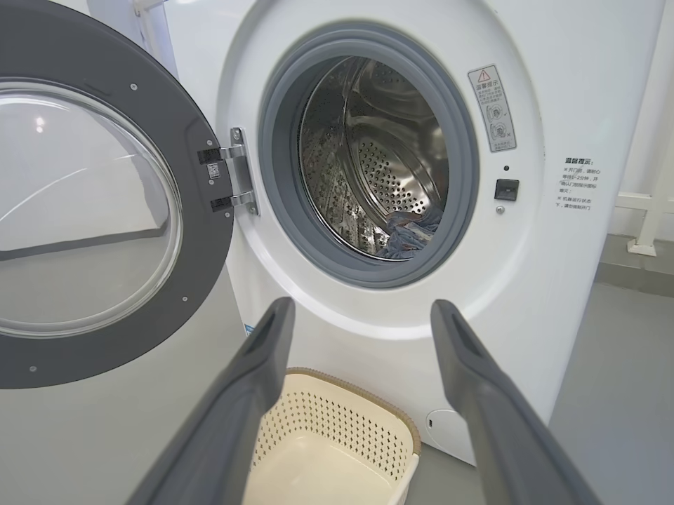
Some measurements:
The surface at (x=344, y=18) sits 13.8in from the camera.
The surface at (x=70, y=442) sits 24.4in from the camera.
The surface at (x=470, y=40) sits 11.7in from the camera.
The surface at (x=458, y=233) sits 15.0in from the camera.
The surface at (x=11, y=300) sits 14.3in from the camera.
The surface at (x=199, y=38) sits 17.5in from the camera.
